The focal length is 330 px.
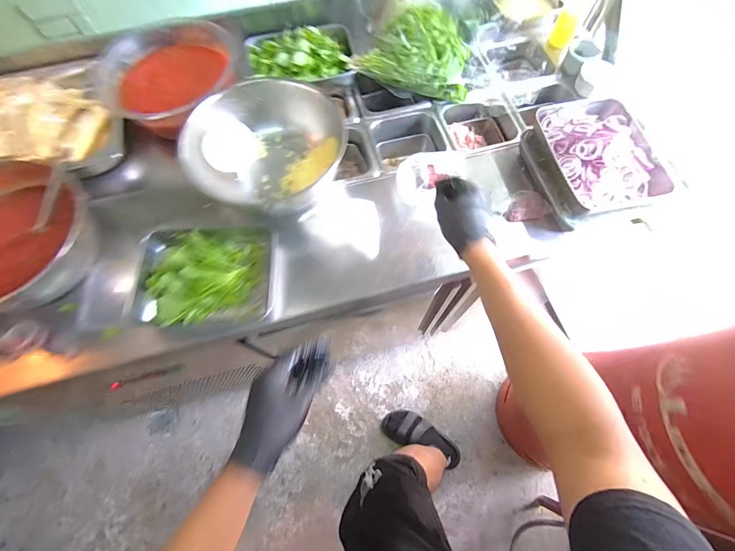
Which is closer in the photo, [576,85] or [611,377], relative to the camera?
[611,377]

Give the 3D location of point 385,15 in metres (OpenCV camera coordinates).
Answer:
(0.046, -0.658, 0.853)

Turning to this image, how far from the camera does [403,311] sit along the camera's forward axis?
4.662 feet

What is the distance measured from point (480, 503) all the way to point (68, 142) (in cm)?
159.5

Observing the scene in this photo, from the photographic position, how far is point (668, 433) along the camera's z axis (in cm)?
54.4

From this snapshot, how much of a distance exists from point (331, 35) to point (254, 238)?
23.34 inches

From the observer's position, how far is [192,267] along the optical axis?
0.62 meters

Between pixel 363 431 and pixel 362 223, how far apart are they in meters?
0.93

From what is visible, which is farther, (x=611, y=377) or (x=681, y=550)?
(x=611, y=377)

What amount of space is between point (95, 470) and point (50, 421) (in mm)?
246

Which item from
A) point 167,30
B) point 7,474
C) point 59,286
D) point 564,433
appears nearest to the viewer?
point 564,433

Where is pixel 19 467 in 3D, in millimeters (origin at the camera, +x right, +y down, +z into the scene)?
(-1262, 699, 1223)

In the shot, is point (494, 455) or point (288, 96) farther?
point (494, 455)

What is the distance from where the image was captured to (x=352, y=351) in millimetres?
1374

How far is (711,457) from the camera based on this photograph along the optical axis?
1.573ft

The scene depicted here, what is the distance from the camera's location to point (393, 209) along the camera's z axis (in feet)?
2.37

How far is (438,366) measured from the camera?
4.454ft

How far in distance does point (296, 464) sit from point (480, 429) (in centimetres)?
70.6

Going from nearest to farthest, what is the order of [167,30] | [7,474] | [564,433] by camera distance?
[564,433] < [167,30] < [7,474]

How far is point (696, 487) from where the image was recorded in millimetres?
507

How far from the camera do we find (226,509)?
331mm

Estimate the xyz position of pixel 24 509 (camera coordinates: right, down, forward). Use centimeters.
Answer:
(-119.0, 81.4, 117.0)

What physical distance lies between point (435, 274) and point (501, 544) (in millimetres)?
1056
